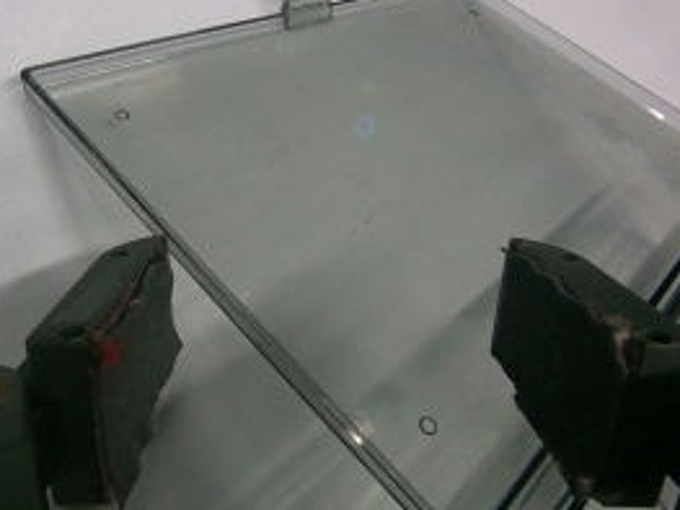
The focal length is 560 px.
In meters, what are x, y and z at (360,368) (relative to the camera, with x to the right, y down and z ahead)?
(0.004, 0.025, 0.125)

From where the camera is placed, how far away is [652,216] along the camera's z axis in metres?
0.233

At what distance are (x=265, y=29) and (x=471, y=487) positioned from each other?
0.442ft

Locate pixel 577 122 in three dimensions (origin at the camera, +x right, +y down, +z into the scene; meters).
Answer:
(0.095, -0.053, 0.237)

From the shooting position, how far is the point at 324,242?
0.452 feet

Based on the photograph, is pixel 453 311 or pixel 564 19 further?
pixel 564 19

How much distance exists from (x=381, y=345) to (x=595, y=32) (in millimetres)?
233

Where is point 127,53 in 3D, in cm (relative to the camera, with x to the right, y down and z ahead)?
(-5.4, -5.1, 13.7)

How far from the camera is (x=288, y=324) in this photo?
0.119 m

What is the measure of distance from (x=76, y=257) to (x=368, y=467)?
7.3 cm

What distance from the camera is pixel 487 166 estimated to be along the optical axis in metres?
0.192

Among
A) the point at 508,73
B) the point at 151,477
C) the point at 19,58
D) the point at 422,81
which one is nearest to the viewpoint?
the point at 151,477

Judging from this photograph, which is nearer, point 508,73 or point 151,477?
point 151,477

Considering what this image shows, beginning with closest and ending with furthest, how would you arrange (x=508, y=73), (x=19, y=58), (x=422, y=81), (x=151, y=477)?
(x=151, y=477) → (x=19, y=58) → (x=422, y=81) → (x=508, y=73)

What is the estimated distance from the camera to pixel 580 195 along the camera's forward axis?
214mm

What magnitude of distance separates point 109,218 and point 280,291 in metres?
0.040

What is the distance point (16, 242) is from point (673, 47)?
0.356 metres

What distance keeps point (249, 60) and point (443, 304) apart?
86 millimetres

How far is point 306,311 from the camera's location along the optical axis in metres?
0.124

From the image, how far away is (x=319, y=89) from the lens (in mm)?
166

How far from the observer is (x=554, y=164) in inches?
8.42

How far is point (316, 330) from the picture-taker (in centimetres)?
12.3

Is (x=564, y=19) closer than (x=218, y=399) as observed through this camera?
No
